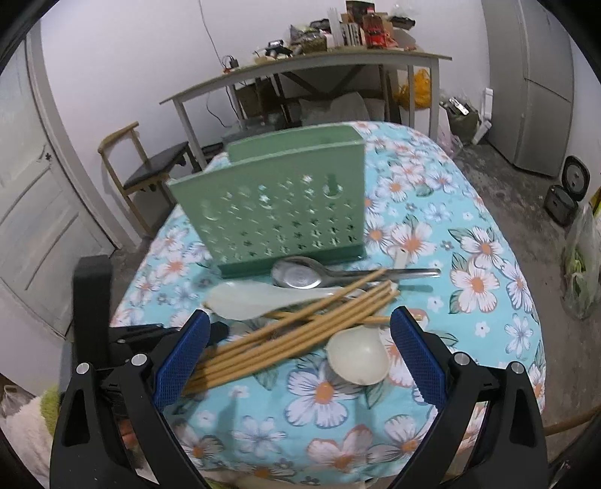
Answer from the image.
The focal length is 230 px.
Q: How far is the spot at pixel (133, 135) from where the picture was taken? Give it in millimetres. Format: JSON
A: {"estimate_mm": 1093}
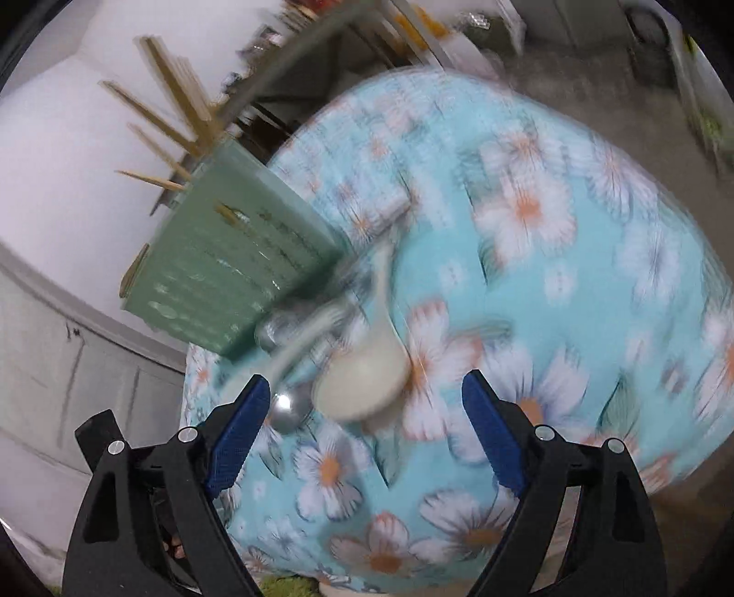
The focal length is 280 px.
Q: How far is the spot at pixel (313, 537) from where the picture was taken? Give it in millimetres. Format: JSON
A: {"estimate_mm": 132}
